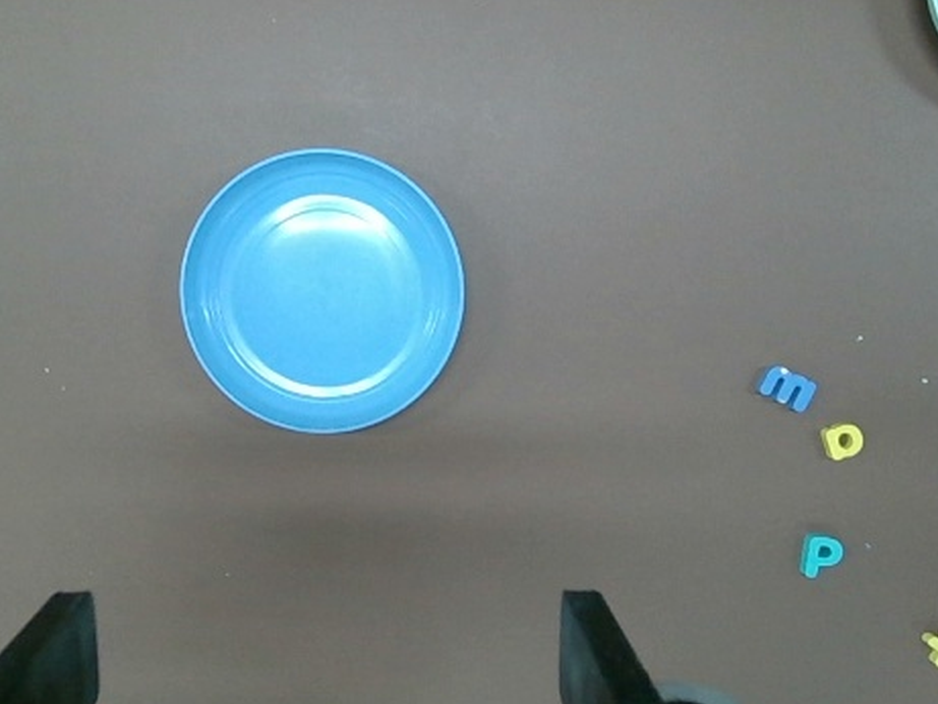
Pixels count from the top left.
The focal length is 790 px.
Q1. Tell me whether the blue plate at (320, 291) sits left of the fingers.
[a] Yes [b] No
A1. a

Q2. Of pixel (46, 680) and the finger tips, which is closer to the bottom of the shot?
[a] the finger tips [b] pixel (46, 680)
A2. b

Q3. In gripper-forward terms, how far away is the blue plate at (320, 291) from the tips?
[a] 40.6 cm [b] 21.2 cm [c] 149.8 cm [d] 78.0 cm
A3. a

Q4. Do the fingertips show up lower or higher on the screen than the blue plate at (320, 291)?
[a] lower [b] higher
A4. a

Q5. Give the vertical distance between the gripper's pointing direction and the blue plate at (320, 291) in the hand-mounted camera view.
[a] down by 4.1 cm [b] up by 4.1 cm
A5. b

